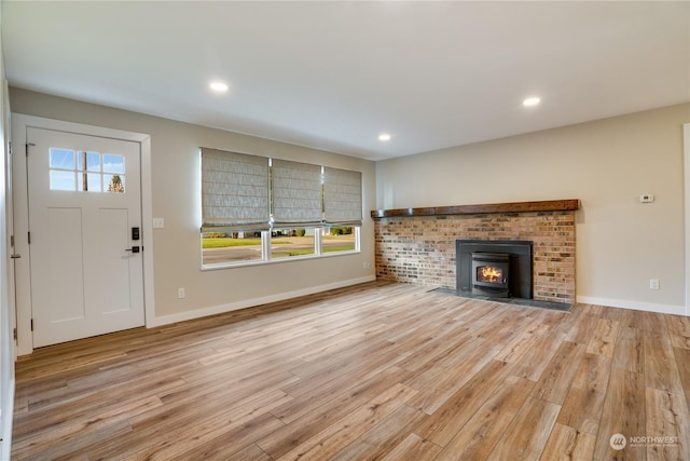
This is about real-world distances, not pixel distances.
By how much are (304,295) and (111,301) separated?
2.56 meters

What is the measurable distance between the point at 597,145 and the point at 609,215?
0.93m

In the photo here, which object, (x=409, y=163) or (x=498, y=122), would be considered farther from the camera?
(x=409, y=163)

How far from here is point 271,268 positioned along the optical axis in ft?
15.9

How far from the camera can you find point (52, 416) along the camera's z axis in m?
2.03

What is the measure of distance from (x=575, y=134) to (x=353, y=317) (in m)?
3.88

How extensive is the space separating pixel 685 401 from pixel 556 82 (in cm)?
268

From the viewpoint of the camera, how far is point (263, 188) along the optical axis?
4.78 meters

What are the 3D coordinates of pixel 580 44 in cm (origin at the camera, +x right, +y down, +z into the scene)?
(177, -139, 245)

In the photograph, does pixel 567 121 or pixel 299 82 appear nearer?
pixel 299 82

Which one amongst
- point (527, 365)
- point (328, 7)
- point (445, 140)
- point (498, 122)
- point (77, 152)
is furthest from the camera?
point (445, 140)

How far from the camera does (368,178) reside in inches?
258

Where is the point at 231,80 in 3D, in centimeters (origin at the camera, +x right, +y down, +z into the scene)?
(-102, -134, 293)

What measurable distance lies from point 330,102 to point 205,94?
4.09 ft

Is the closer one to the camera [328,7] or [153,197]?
[328,7]

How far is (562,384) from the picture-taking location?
2.28 meters

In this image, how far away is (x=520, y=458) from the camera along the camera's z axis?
1.59 meters

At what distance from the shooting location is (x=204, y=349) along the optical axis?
3039mm

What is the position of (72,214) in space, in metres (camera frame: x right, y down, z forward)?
(-2.74, -0.16, 3.29)

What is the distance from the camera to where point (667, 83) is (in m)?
3.18

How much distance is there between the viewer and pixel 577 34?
2314 millimetres

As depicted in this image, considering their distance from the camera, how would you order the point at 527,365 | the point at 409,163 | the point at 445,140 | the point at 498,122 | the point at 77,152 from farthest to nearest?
the point at 409,163 → the point at 445,140 → the point at 498,122 → the point at 77,152 → the point at 527,365

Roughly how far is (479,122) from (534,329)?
8.44ft
